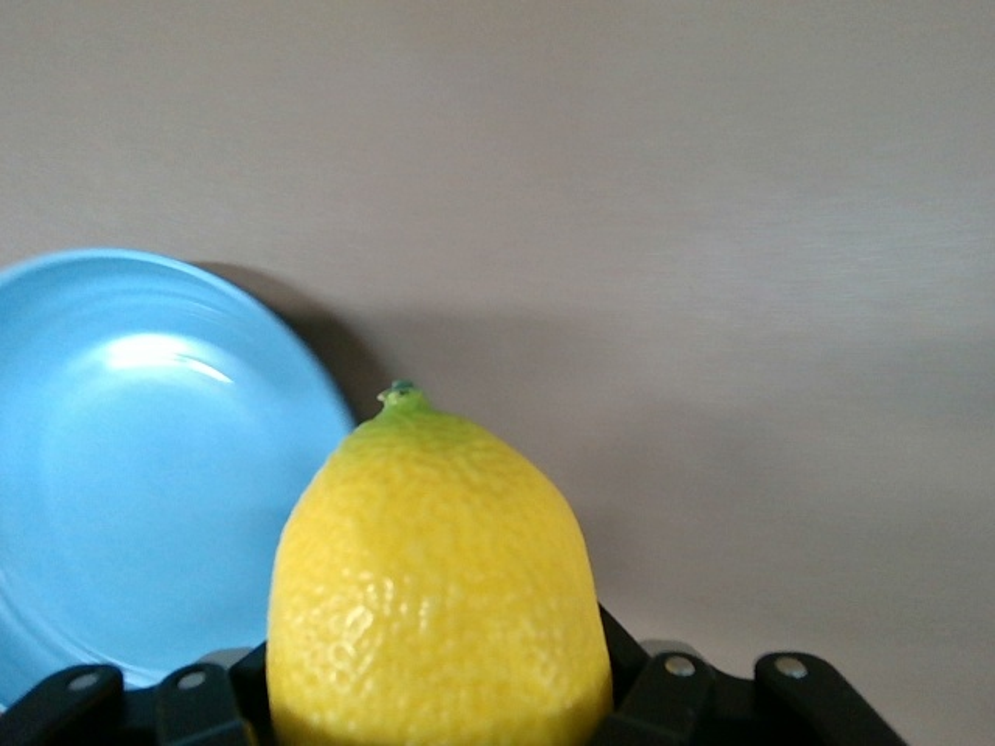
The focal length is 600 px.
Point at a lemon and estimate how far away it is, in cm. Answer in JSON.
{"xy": [432, 602], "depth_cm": 9.0}
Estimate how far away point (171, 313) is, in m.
0.229
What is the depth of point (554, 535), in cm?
10.5
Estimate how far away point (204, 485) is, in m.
0.236
